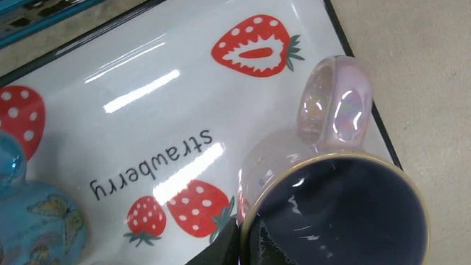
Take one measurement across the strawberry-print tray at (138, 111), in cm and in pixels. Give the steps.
Physical size ≈ 24.9 cm
Opposite edges: (61, 188), (345, 39)
Size in the image = √((345 - 61)² + (188 - 39)²) = 321 px
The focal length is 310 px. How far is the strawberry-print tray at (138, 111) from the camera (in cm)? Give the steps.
Depth = focal length × physical size / size in the image = 310 × 24.9 / 321 = 24.0 cm
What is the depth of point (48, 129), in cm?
23.7
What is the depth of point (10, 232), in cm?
17.6
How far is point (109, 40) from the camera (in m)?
0.226
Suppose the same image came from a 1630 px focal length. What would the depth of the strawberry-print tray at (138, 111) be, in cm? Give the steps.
Depth = focal length × physical size / size in the image = 1630 × 24.9 / 321 = 126.4 cm
